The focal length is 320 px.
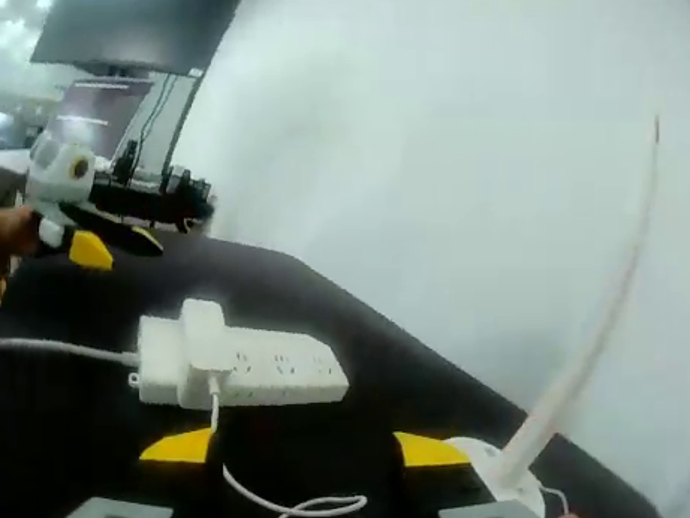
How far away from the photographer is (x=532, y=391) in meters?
0.465

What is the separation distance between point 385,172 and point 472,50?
42.7cm

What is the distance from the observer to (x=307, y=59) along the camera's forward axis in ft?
3.653

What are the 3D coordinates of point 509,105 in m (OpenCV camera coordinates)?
(0.371, -0.345, 0.574)

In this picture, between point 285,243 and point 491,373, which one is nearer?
point 491,373

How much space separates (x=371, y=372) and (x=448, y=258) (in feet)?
1.081

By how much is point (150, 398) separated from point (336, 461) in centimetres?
15.5

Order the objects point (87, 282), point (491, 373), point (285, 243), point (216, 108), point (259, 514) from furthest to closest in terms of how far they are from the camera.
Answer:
1. point (216, 108)
2. point (285, 243)
3. point (491, 373)
4. point (87, 282)
5. point (259, 514)

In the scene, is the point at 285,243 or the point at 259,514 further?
the point at 285,243

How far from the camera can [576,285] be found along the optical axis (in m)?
0.451

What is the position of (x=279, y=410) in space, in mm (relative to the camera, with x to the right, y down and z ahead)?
(-56, 133, 251)

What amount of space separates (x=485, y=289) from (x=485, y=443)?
1.101 feet

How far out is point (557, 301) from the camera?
0.470 metres

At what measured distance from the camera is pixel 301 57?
1.149 metres

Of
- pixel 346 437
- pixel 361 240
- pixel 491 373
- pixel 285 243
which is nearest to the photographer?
pixel 346 437

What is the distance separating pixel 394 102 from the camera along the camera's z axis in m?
0.789

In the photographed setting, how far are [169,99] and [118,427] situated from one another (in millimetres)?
2720

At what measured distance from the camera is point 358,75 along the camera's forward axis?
899mm

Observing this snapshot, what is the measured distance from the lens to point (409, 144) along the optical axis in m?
0.740

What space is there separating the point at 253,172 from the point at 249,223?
22.1 cm

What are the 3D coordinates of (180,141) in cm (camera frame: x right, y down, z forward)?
(-126.5, -97.1, 214.3)

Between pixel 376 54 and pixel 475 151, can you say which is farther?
pixel 376 54

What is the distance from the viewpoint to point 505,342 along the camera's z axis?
0.524 meters
